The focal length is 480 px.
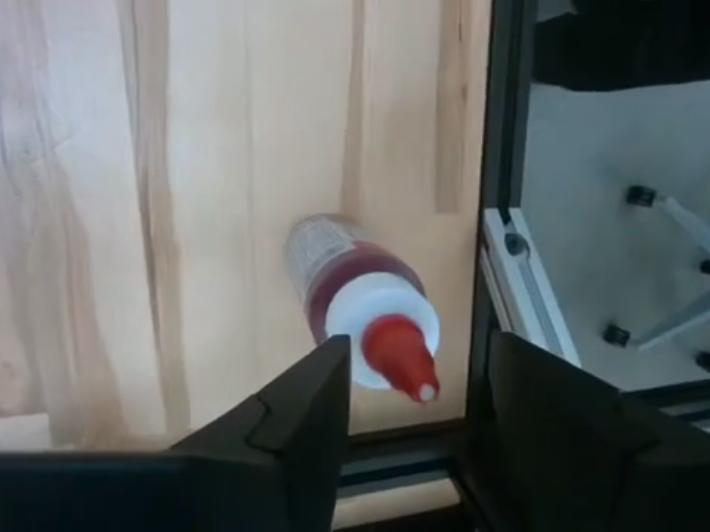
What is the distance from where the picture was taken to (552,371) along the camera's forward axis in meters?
0.081

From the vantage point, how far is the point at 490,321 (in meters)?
0.244

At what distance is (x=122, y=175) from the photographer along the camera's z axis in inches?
7.49

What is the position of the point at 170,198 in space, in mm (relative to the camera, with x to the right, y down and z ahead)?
(-73, -27, 196)

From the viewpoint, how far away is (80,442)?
213 millimetres

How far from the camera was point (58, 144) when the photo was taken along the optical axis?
0.183 m

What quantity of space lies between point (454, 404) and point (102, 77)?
217 millimetres

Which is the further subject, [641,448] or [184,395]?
[184,395]

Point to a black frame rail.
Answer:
(503,148)

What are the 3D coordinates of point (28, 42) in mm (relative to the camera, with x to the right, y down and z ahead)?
(-113, -78, 173)

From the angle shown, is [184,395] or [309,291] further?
[184,395]

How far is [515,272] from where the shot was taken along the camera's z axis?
0.221 meters

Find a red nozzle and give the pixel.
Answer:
[404,355]

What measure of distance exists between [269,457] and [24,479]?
25 millimetres

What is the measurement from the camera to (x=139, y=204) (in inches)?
7.65

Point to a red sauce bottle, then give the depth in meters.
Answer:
[351,288], 0.130 meters

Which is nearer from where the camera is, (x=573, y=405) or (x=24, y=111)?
(x=573, y=405)

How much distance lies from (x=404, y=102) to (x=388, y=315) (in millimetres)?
119

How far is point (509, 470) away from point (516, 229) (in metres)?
0.116

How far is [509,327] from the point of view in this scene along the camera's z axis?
0.214 metres
